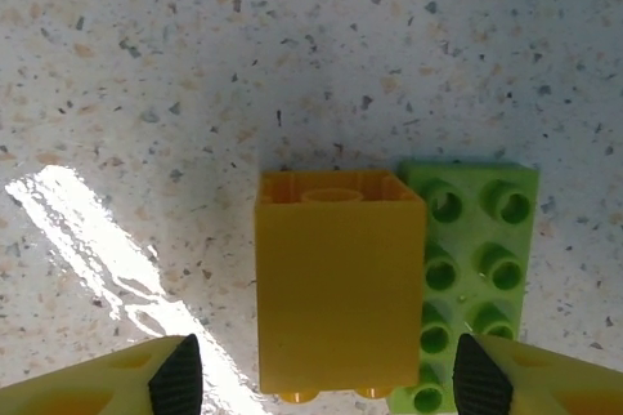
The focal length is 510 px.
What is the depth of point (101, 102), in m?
0.11
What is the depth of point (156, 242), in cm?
12.1
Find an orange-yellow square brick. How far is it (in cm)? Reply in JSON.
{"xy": [339, 284], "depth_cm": 9.3}
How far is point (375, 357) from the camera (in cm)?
9.7
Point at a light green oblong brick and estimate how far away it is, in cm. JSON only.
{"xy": [474, 271], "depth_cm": 11.9}
